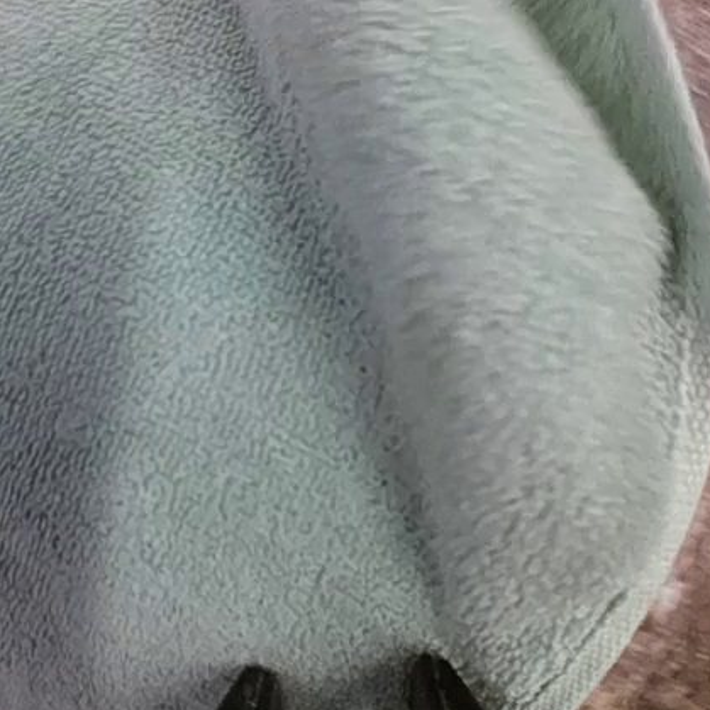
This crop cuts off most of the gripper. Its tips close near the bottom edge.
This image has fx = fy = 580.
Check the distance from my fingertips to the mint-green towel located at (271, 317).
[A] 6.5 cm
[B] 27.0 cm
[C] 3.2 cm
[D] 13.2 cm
[A] 6.5 cm
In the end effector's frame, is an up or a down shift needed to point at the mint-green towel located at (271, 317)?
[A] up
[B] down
[A] up
